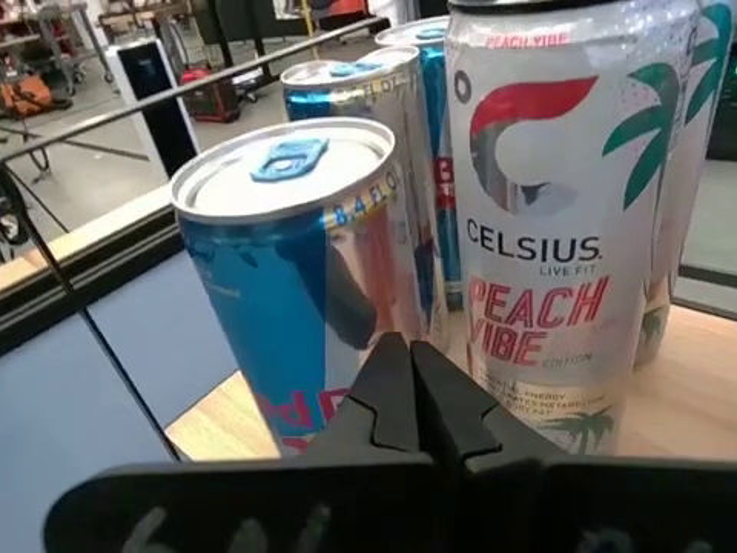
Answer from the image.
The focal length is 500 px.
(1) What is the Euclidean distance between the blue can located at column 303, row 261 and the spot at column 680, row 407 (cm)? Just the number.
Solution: 17.0
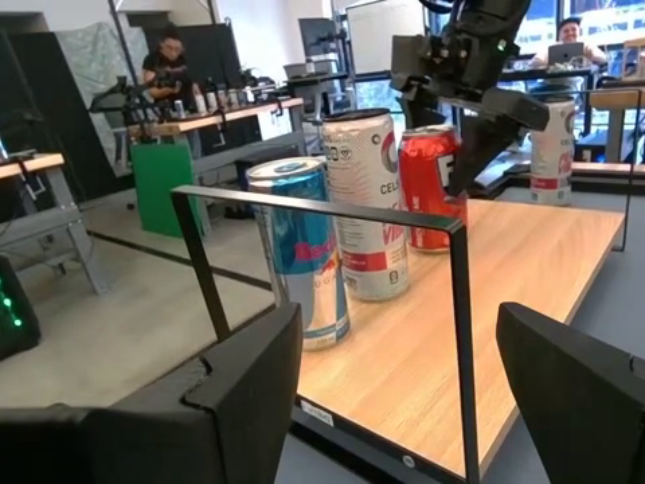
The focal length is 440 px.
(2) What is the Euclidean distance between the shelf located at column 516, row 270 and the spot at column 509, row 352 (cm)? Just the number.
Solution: 33.4
